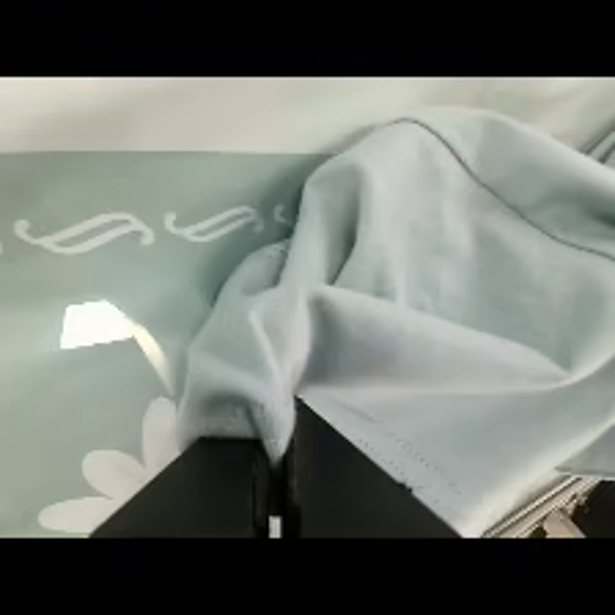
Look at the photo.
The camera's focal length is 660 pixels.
Query: Is the spot at (149, 100) or is the spot at (218, 275) the farther one from the camera?
Result: Checking the spot at (149, 100) against the spot at (218, 275), the farther from the camera turns out to be the spot at (218, 275).
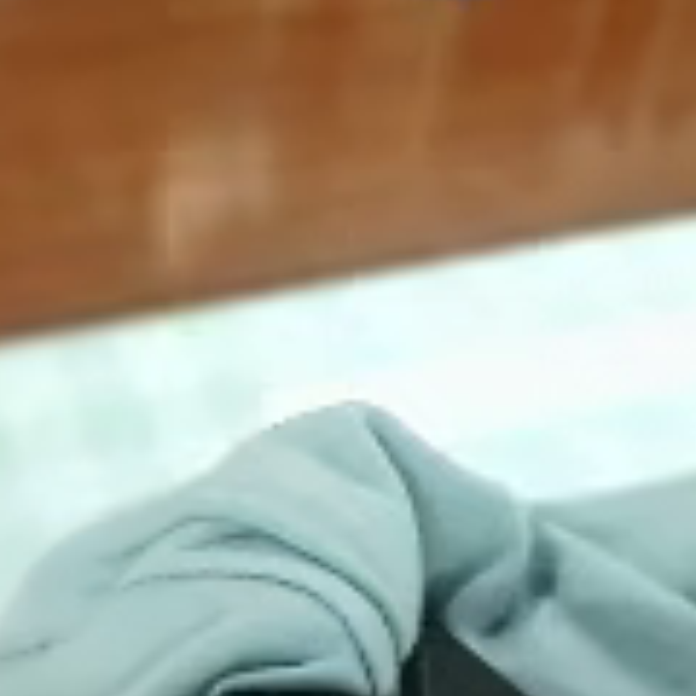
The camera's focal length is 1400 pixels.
Query: Is the spot at (275, 333) or is the spot at (507, 8) the farther one from the camera?
Result: Checking the spot at (275, 333) against the spot at (507, 8), the farther from the camera turns out to be the spot at (507, 8).
